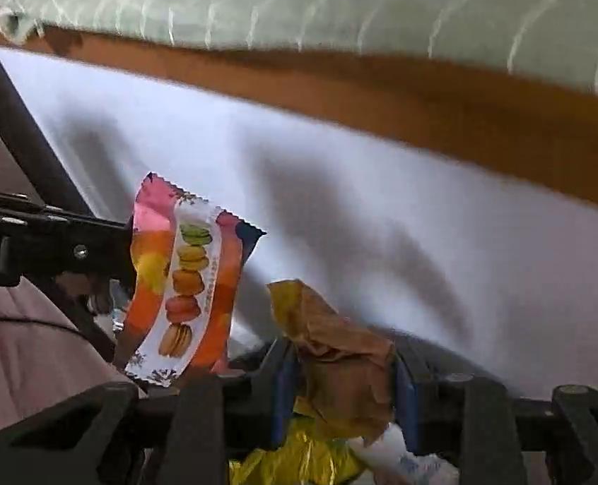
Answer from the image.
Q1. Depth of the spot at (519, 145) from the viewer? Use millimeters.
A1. 187

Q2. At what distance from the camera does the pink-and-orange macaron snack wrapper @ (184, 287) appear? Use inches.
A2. 7

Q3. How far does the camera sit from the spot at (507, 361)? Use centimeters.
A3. 35

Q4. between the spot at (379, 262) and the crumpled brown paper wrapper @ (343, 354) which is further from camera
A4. spot at (379, 262)

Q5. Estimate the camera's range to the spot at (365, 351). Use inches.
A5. 5

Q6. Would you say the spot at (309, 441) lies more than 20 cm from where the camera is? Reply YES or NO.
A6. YES

